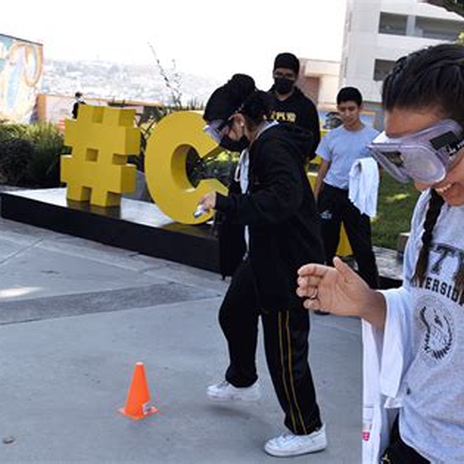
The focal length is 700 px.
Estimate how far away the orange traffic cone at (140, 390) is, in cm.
388.5
